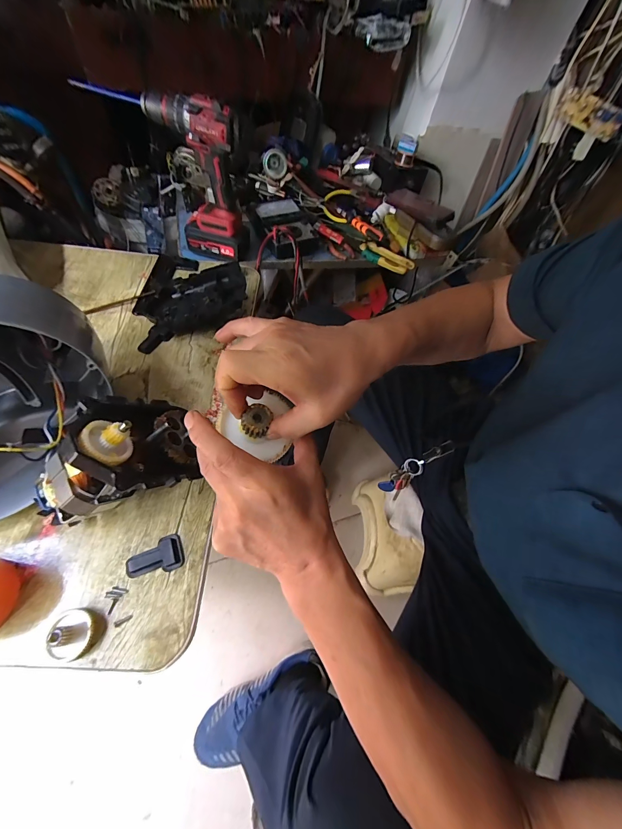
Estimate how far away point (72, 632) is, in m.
0.290
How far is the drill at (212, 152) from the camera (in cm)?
58.7
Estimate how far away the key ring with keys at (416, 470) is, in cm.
54.9
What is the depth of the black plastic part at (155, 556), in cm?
35.9
